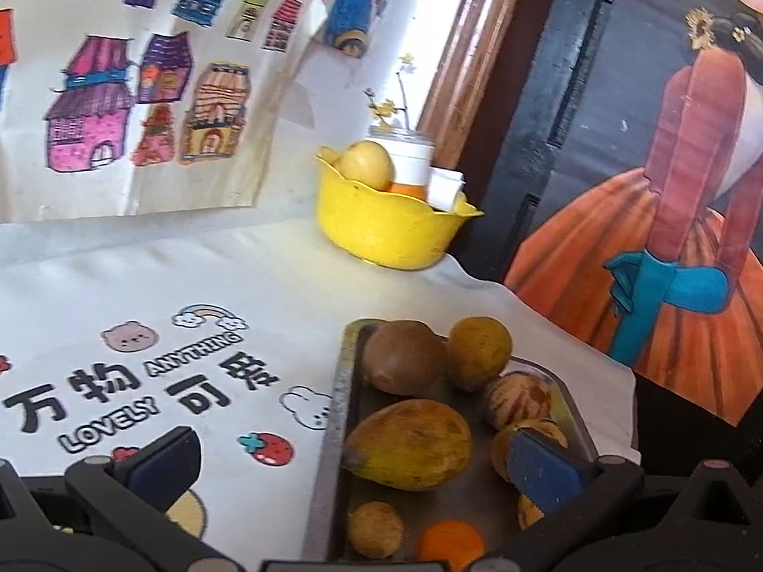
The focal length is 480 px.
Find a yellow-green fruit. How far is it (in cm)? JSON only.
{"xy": [412, 446], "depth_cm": 23.7}
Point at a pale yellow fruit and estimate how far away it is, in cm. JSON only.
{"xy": [365, 161], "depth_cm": 48.4}
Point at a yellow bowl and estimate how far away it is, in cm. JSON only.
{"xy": [390, 228], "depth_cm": 52.0}
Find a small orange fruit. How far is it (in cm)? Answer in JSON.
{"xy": [452, 542], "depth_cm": 20.4}
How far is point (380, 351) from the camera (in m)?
0.335
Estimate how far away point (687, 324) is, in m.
0.740
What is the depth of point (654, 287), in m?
0.752
